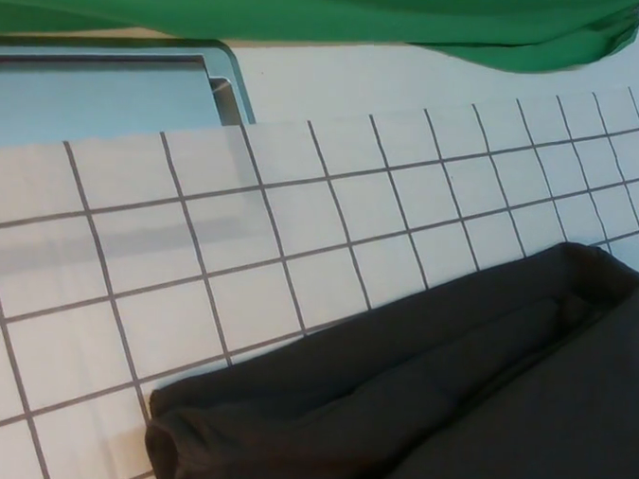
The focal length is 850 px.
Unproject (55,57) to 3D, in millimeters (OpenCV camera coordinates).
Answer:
(-120, -83, 408)

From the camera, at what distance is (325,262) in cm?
46.3

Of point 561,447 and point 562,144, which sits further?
point 562,144

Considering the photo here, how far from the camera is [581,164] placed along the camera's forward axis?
2.041ft

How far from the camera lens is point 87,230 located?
39.5cm

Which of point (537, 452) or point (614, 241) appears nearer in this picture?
point (537, 452)

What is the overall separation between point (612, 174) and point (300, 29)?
294 millimetres

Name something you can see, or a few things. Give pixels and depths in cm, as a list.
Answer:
- shirt [426, 427]: 43.5 cm

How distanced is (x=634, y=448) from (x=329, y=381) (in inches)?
7.50

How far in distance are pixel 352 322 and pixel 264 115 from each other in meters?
0.122

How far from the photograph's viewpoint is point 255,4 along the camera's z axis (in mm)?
438

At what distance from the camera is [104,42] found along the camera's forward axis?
425 millimetres

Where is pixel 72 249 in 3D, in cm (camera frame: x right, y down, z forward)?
(-10.8, 0.5, 38.8)

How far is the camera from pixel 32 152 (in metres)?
0.391

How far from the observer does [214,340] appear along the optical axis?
1.355 feet

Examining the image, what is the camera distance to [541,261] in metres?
0.552

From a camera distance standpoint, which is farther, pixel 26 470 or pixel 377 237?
pixel 377 237

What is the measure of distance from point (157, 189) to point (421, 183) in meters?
0.173
